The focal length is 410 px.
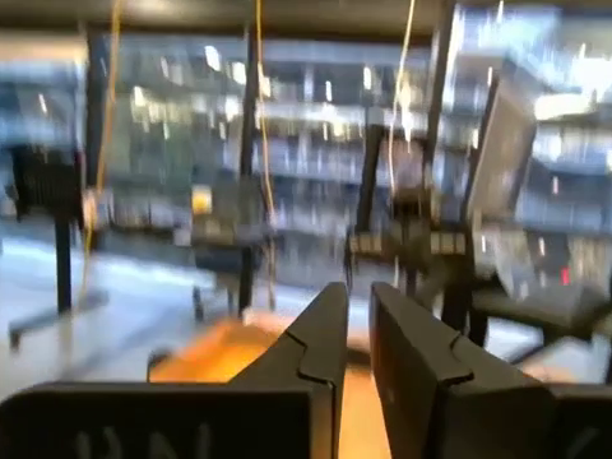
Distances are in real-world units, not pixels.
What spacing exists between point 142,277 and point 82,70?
164.5 centimetres

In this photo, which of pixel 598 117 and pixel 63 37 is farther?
pixel 63 37

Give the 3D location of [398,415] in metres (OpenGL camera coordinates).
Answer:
(0.018, -0.036, -0.080)

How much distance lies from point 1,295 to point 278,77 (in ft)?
8.036

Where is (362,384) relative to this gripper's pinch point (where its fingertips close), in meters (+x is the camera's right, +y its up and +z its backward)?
(0.089, -0.261, -0.633)

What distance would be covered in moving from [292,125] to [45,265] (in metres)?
2.453

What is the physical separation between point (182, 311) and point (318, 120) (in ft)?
5.453

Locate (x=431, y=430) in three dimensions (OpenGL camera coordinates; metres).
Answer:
(0.020, -0.031, -0.063)

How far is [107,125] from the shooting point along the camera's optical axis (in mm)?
3118

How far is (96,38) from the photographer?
293.9 centimetres

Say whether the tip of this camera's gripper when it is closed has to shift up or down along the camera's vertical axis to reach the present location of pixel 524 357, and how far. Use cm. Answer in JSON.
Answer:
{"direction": "down", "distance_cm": 21.7}

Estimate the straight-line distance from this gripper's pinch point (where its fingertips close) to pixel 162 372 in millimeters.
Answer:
584

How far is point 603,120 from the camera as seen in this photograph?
2495 millimetres

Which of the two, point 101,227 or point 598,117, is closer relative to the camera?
point 101,227

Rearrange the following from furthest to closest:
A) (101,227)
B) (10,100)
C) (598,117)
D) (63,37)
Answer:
(10,100)
(63,37)
(598,117)
(101,227)

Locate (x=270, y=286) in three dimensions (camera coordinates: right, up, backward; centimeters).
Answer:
(-26.5, -43.7, -318.9)

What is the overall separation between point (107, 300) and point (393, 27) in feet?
8.712

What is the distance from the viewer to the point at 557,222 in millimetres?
2651

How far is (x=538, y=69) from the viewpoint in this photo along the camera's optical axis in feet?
8.299

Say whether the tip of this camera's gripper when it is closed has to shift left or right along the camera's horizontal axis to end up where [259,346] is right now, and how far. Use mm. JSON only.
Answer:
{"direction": "left", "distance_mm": 107}

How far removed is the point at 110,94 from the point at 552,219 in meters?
3.195

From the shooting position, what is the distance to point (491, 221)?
117.3 cm

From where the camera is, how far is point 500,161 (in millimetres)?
1098

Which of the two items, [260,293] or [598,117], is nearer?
[598,117]

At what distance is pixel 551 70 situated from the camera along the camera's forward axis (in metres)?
2.515

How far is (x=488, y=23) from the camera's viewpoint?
2512mm

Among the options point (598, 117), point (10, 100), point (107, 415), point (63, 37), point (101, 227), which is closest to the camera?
point (107, 415)
